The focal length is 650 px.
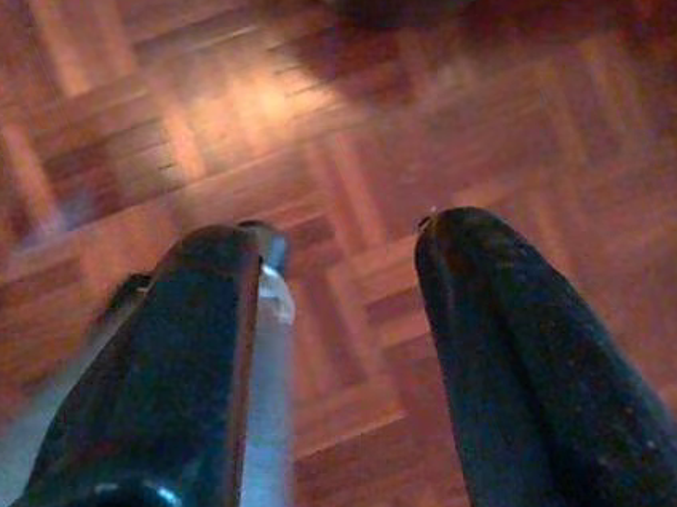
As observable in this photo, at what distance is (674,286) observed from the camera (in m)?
0.693

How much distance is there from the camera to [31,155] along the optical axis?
2.086 ft

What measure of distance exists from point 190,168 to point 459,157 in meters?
0.272

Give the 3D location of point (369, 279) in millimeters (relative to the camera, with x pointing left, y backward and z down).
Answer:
(-30, -667, 26)

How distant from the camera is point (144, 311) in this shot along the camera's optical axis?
7.1cm

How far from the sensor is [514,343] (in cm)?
6.7

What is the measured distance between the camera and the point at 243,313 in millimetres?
77

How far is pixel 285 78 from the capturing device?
638mm

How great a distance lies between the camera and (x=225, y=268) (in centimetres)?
7.7

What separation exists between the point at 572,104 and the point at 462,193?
147 millimetres

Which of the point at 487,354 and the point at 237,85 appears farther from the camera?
the point at 237,85

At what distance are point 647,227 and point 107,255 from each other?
1.835 ft

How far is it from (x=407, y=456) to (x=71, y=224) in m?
0.419

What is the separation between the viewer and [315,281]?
664 mm

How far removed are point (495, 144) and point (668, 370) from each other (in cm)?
30.9

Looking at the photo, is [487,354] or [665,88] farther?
[665,88]

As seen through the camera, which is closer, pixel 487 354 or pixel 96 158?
pixel 487 354

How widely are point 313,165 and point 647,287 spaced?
1.234ft

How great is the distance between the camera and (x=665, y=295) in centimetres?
69.4

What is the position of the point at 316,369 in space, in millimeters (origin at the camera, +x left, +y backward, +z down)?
(24, -673, 117)

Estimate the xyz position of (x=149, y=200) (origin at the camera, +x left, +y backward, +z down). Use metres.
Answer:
(0.192, -0.647, -0.054)
